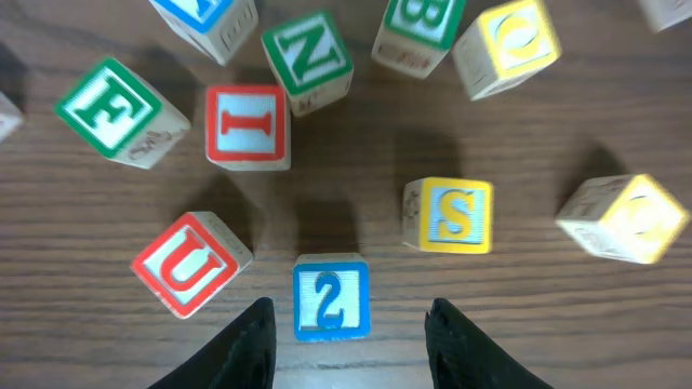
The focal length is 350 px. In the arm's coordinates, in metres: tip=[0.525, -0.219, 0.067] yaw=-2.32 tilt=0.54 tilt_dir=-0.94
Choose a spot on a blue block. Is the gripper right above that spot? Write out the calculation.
Blue block: at (330, 282)
Going straight down, the gripper lands at: (333, 289)
Gap right in the image: about -0.001 m
Gap up in the image: about 0.001 m
Image right, in the arm's axes = (cos(yaw), sin(yaw)) = (cos(-2.32), sin(-2.32)) = (-0.681, -0.732)
Image up, in the arm's axes = (-sin(yaw), cos(yaw)) = (0.732, -0.681)
Move = gap right * image right + gap up * image up = -0.001 * (-0.681, -0.732) + 0.001 * (0.732, -0.681) = (0.001, 0.000) m
Target = tip + move = (0.525, -0.219) + (0.001, 0.000) = (0.526, -0.219) m
Distance to move = sqrt(0.001^2 + 0.000^2) = 0.001 m
Lined up (within 0.02 m)? 0.001 < 0.02, so yes
